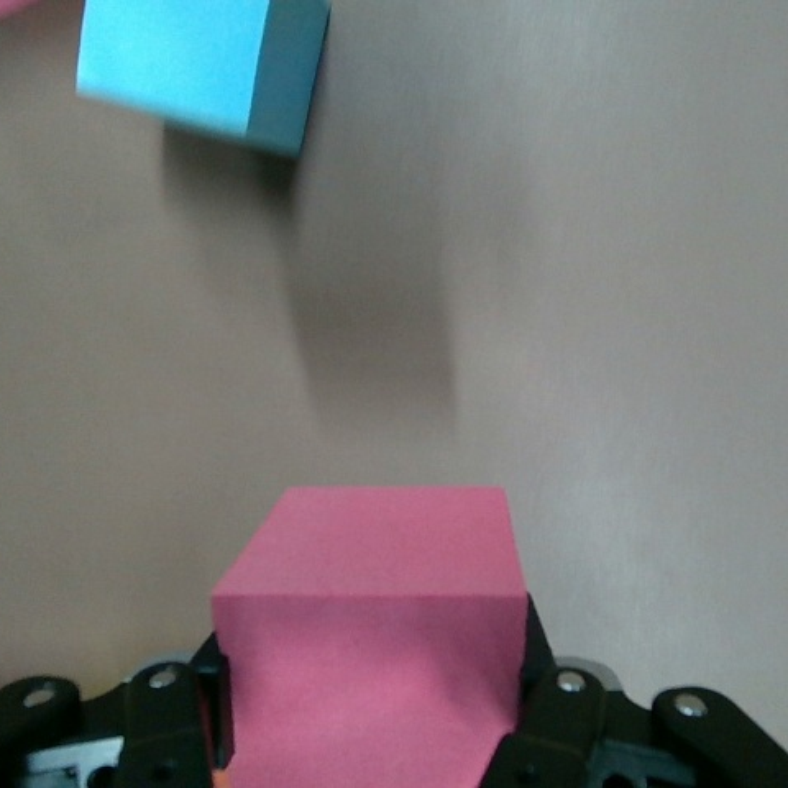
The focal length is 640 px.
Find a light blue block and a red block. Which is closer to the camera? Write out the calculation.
Light blue block: pixel (201, 64), depth ≈ 20.7 cm
Red block: pixel (375, 649), depth ≈ 12.3 cm
Compare the depths: 12.3 < 20.7
Closer: red block
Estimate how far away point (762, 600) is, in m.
0.290
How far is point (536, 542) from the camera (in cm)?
29.5
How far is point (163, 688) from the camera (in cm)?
11.0
